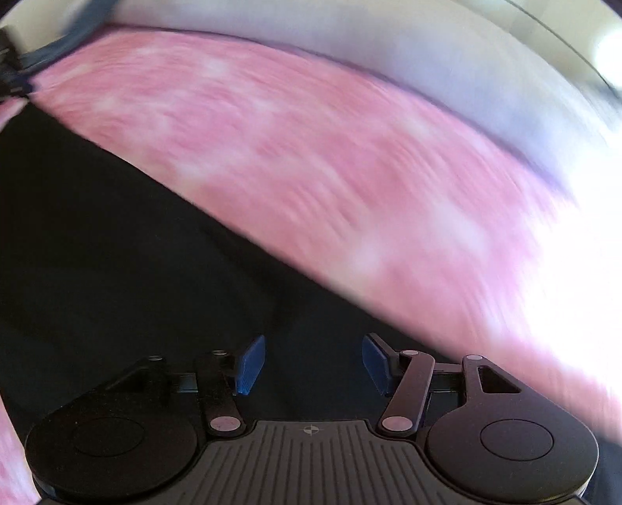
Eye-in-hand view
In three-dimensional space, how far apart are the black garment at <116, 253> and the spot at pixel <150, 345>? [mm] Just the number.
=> 84
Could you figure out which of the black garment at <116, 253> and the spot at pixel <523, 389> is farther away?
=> black garment at <116, 253>
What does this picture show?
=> A gripper with blue-tipped fingers is above a black cloth spread over a mottled pink and white fabric surface.
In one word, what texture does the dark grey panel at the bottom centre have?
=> Ridged
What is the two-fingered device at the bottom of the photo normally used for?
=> It is used for grasping and holding objects.
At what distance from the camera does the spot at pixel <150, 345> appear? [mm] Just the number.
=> 176
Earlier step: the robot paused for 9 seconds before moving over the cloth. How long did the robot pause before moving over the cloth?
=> 9 seconds
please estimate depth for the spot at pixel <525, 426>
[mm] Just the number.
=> 46
